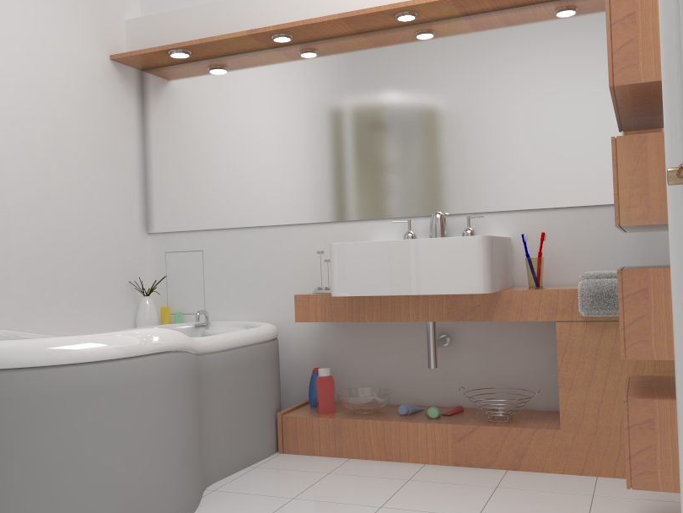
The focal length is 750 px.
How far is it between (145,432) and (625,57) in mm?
1766

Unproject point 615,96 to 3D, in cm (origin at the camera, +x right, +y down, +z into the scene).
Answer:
(80, -47, 221)

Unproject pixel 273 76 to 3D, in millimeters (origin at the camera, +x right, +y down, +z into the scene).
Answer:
(-340, -902, 3733)

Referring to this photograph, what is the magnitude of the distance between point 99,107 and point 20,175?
0.66m

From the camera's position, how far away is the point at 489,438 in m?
3.00

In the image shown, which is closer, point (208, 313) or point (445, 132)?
point (445, 132)

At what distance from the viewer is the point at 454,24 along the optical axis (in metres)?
3.39

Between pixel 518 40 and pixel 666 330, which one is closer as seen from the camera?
pixel 666 330

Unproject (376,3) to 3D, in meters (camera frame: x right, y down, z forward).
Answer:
(0.16, -1.14, 3.39)

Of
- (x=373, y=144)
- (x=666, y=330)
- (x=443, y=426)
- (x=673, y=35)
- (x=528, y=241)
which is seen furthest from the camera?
(x=373, y=144)

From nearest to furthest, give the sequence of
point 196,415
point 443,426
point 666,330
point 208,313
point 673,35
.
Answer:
point 673,35, point 666,330, point 196,415, point 443,426, point 208,313

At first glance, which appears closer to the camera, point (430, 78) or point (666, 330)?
point (666, 330)

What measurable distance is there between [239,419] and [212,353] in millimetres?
337

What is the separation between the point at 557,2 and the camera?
322 cm

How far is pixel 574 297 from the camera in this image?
9.42 ft

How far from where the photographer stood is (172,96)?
3958 mm

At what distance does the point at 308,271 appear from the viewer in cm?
368

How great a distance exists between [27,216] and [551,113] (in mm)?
2315

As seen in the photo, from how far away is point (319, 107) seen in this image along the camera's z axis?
3.64 m

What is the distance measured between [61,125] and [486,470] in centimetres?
242

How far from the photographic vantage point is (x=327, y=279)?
3.64 meters

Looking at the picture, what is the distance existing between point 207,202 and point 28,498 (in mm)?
2043

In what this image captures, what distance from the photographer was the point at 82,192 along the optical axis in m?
3.56
